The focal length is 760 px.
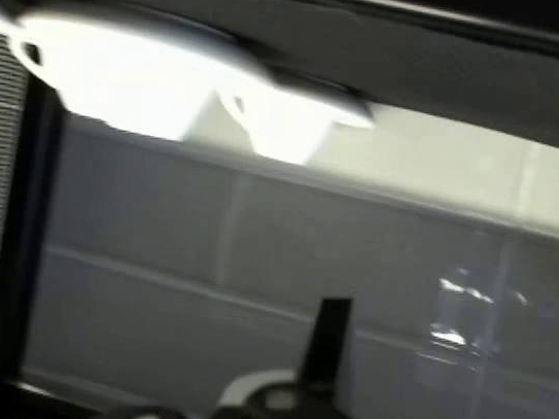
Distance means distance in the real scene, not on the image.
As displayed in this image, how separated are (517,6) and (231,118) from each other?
0.40m

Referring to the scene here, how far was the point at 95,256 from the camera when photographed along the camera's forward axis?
25.22 inches

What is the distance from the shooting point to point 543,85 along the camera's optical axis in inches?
10.55

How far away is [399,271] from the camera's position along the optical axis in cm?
55.7

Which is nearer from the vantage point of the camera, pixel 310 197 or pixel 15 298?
pixel 310 197

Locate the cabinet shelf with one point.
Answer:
[458, 67]

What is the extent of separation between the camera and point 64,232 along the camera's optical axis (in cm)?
64.8

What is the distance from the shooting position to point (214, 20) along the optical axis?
0.32 meters

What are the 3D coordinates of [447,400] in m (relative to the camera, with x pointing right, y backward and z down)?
(0.125, -0.551, 0.144)

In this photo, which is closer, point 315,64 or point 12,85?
point 315,64

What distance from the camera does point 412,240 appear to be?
1.812ft

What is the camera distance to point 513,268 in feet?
1.73

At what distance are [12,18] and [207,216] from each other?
24.8 centimetres

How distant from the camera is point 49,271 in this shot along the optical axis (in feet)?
2.15

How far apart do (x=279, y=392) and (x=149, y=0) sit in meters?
0.23

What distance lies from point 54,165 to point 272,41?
0.35 metres

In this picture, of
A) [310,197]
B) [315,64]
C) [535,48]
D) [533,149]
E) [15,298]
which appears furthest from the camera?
[15,298]

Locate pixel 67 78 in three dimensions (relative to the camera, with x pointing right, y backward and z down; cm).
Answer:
(-10.3, -40.6, -6.5)
